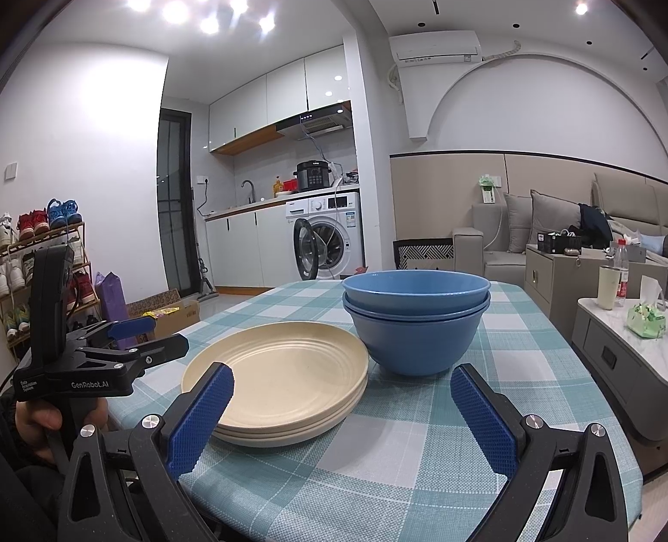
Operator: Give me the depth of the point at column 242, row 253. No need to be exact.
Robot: About 100 inches
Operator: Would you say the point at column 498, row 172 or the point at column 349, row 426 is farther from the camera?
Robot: The point at column 498, row 172
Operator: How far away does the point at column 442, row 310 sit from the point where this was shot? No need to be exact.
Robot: About 8 inches
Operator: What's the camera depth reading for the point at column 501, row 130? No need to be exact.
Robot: About 68 inches
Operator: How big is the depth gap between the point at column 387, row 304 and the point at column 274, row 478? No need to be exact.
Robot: About 3 inches
